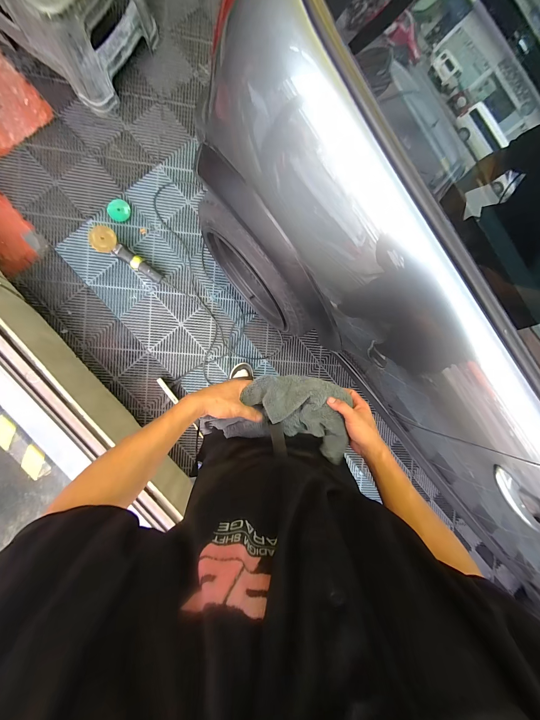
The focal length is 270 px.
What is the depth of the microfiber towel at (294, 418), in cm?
51.4
